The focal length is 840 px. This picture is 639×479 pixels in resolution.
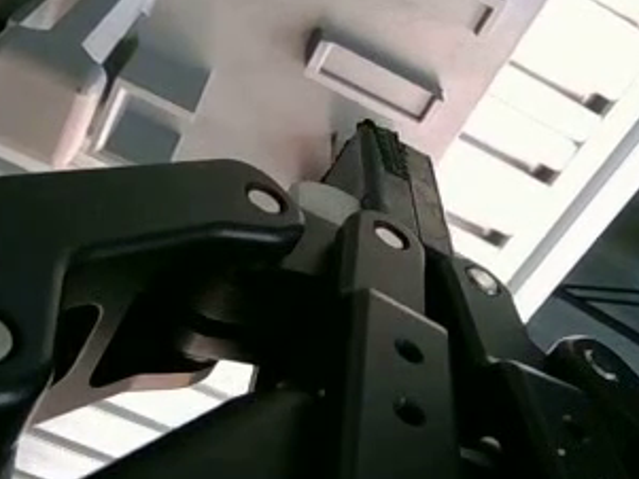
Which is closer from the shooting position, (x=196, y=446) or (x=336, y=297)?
(x=196, y=446)

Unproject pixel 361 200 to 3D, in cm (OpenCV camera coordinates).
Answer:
(0.7, -0.7, 14.5)

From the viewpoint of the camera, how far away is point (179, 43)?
1.155 feet

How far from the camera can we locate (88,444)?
493 millimetres

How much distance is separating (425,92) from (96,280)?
0.271 m

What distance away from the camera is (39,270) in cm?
8.7

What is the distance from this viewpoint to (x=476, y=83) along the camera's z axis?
0.356 meters

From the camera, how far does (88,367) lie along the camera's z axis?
106 mm

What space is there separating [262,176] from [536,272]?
314mm

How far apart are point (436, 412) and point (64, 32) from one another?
17.8cm

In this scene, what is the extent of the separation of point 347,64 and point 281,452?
0.278 m

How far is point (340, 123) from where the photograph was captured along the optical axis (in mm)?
369

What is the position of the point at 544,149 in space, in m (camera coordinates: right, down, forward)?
(0.102, -0.041, 0.380)

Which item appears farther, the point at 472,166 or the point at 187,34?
the point at 472,166

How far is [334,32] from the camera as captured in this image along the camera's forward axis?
346 millimetres

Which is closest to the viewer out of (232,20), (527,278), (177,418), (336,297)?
(336,297)

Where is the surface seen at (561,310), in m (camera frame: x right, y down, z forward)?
(0.410, 0.120, 1.423)

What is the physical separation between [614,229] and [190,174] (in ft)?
4.389

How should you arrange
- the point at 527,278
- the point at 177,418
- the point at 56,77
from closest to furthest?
the point at 56,77, the point at 527,278, the point at 177,418

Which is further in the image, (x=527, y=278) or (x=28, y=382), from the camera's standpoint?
(x=527, y=278)

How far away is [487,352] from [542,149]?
0.288 meters

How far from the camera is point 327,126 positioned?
14.57 inches

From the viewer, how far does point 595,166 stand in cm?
38.3
